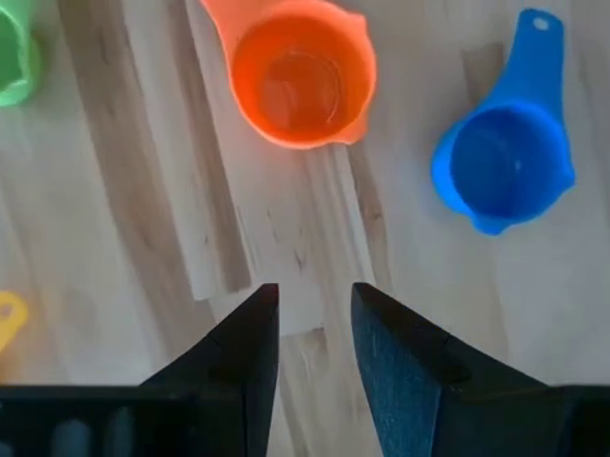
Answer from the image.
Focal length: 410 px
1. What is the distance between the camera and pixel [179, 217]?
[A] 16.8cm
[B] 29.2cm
B
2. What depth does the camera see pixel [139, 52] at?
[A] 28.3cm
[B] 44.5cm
A
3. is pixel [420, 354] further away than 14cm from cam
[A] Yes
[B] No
B
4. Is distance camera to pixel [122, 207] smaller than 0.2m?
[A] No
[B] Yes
A
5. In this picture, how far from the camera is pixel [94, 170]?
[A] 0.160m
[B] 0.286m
B
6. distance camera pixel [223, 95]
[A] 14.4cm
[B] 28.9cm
B
